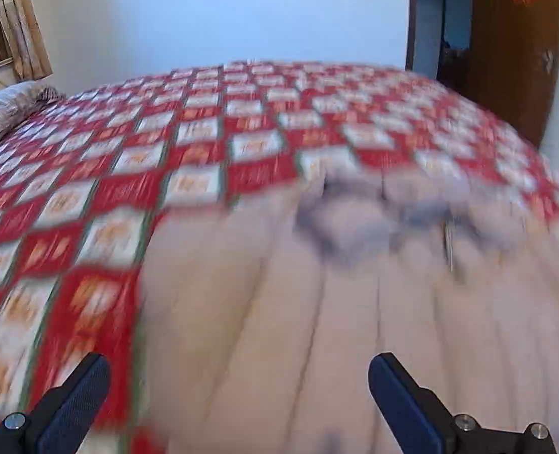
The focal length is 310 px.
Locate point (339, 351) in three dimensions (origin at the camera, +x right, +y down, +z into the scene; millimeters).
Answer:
(40, 77, 182)

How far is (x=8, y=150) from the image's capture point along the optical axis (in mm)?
610

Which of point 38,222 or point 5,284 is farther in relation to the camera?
point 38,222

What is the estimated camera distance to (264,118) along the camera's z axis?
1.926ft

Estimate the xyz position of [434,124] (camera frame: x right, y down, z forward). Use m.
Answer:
(0.364, -0.246, 0.632)

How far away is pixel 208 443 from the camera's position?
14.1cm

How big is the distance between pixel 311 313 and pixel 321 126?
1.393 ft

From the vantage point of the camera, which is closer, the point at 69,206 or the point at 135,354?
the point at 135,354

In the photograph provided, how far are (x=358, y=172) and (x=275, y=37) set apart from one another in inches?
72.04

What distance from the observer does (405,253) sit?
277 mm

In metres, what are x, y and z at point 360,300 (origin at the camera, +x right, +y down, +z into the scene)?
(0.062, 0.053, 0.221)

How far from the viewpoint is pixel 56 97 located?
40.74 inches

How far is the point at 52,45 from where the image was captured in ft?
4.390

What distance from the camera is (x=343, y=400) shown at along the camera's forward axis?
6.15 inches

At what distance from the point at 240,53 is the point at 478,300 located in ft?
6.704

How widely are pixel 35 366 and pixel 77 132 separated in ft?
2.080

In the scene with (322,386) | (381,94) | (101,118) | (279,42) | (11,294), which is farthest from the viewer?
(279,42)

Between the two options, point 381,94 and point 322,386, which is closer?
point 322,386

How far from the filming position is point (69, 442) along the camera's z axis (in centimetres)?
5.5

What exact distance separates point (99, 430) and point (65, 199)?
0.343 m

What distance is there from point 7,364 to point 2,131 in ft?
3.307

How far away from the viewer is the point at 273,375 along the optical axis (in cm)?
16.8

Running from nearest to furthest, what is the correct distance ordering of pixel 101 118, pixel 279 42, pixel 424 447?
pixel 424 447 → pixel 101 118 → pixel 279 42
